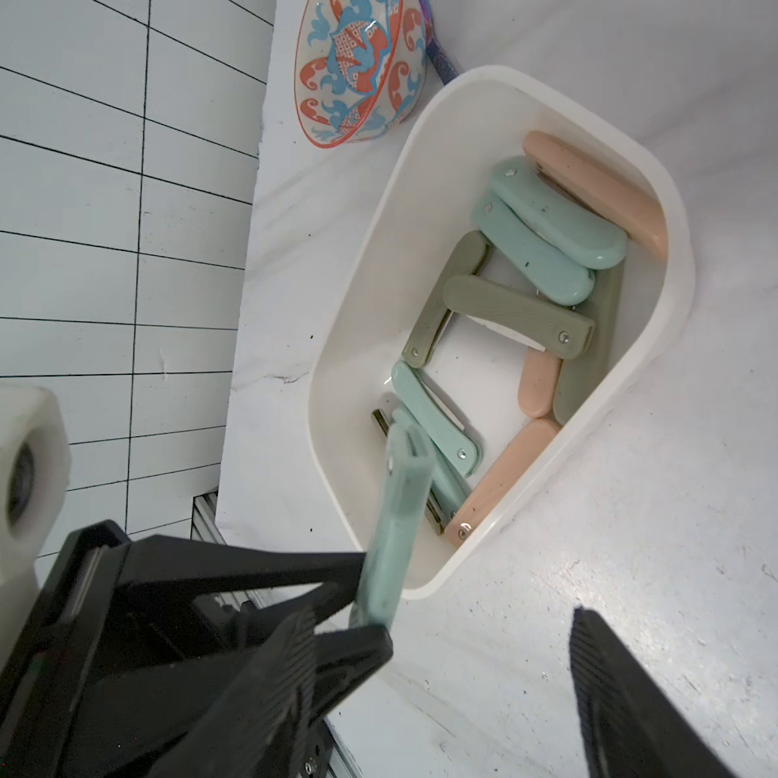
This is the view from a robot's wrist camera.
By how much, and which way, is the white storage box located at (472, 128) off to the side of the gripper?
Right by 1.6 centimeters

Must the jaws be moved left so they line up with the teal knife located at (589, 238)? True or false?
False

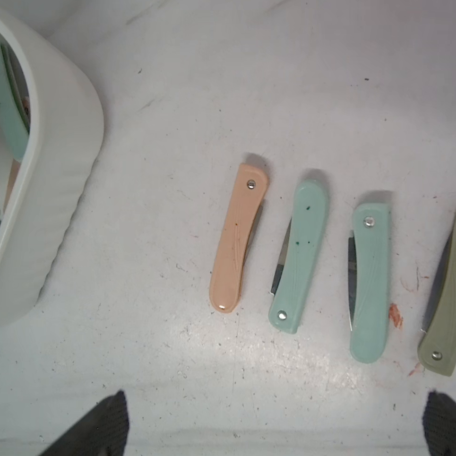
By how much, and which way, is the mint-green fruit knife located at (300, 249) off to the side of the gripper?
Right by 1.6 centimeters

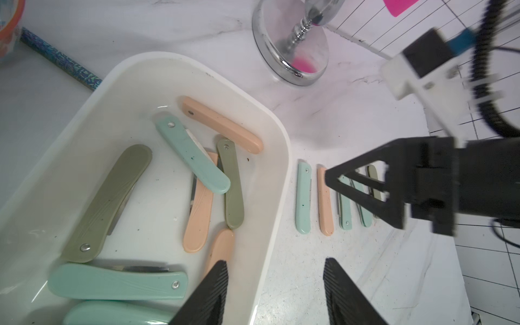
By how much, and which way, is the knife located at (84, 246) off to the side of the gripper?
Left by 14.3 centimeters

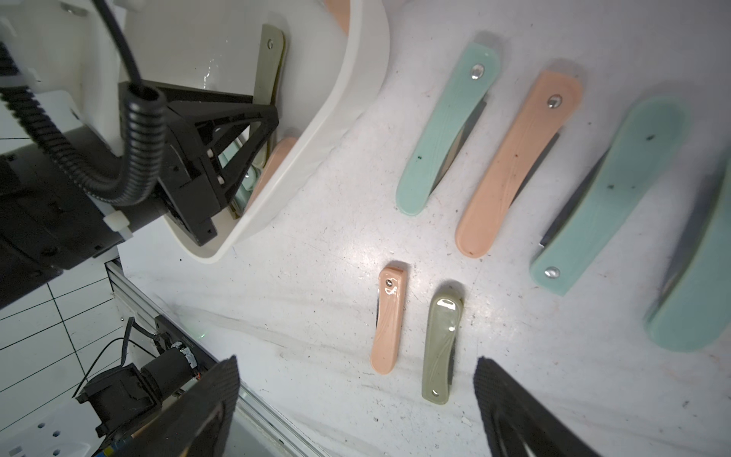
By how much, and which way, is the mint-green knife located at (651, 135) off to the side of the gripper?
Right by 12.9 centimeters

